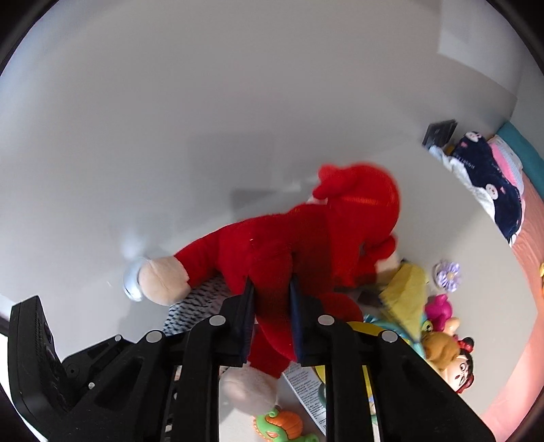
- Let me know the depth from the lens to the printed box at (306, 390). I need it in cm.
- 15.4 cm
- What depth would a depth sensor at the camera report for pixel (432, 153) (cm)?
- 37.9 cm
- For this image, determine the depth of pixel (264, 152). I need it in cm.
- 23.9 cm
